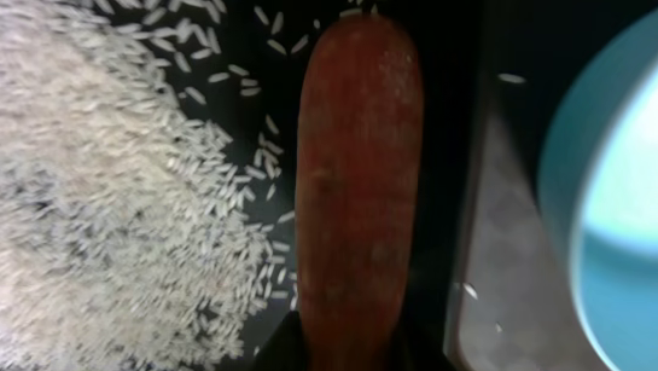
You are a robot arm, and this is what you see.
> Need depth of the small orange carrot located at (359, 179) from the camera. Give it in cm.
Roughly 7.8cm.
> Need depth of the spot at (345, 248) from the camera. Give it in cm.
Roughly 7.9cm.
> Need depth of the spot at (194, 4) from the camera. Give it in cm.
Roughly 11.4cm.
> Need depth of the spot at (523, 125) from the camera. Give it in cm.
Roughly 12.1cm.
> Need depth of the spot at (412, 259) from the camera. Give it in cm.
Roughly 13.9cm.
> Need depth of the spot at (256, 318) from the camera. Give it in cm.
Roughly 15.0cm.
